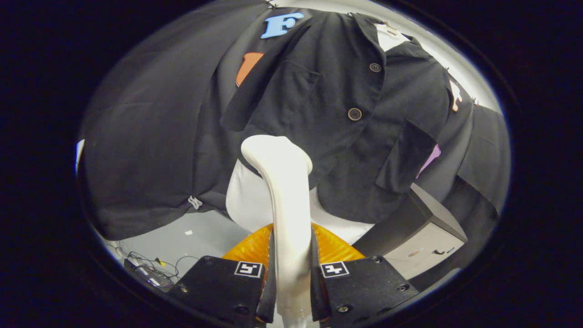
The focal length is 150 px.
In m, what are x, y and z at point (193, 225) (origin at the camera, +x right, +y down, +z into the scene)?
(-0.783, 0.486, 0.870)

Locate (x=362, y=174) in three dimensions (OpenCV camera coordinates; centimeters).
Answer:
(11.5, 0.8, 23.8)

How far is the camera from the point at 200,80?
21.70 inches

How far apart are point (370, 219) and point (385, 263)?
0.24 meters

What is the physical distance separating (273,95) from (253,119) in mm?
62

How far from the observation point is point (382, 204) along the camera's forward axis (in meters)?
0.25

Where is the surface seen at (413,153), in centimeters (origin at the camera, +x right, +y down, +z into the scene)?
(21.7, -3.5, 21.1)

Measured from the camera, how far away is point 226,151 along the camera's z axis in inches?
37.32

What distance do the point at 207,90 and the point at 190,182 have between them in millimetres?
786

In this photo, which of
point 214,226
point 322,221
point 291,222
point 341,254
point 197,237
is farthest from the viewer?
point 214,226

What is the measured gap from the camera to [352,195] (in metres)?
0.25

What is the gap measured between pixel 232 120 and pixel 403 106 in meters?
0.33

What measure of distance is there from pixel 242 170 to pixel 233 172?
32 millimetres

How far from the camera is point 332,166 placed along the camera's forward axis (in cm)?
23.5

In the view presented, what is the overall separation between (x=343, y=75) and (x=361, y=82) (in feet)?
0.11

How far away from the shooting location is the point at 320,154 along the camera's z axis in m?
0.24

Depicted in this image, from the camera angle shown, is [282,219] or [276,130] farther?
[276,130]

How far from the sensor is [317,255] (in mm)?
85

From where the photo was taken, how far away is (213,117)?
78.2cm

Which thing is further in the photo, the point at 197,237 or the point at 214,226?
the point at 214,226

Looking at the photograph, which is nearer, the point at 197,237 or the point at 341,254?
the point at 341,254

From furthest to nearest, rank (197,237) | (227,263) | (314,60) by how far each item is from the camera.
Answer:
(197,237) > (314,60) > (227,263)

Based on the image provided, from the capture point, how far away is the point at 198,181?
1.01 metres
